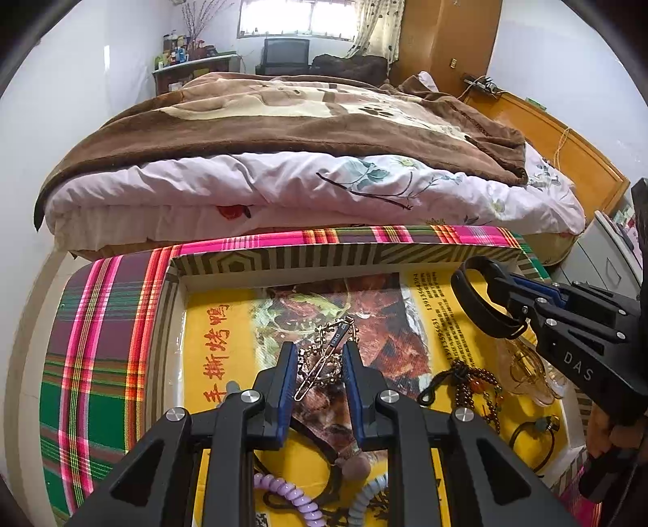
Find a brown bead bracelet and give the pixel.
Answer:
[474,385]

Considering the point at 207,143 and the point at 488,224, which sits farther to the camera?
the point at 488,224

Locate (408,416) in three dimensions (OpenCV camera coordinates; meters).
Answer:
(0.028, 0.042, 0.068)

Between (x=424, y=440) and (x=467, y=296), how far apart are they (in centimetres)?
11.4

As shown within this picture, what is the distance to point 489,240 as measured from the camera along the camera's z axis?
0.857 ft

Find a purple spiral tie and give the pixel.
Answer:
(287, 488)

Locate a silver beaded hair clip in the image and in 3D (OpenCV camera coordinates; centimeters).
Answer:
(324, 361), at (0.2, 4.4, 13.7)

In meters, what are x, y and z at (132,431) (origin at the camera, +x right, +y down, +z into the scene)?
(-0.121, 0.094, 0.103)

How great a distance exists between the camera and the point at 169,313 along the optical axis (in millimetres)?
136

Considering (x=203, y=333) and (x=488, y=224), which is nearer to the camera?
(x=203, y=333)

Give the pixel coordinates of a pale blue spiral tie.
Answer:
(365,499)

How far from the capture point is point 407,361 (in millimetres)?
154

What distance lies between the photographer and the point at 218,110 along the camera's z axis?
0.548m

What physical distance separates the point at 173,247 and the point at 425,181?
0.456 metres

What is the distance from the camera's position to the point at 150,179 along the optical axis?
35.2 cm

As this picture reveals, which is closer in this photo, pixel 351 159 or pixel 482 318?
pixel 482 318

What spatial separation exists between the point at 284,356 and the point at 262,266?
3.11 inches

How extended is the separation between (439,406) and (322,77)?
5.933 ft

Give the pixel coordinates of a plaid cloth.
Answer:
(101, 345)

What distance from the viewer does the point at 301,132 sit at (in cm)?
49.6

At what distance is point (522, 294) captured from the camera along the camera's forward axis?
125 millimetres

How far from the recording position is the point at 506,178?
23.37 inches

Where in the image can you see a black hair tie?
[535,438]
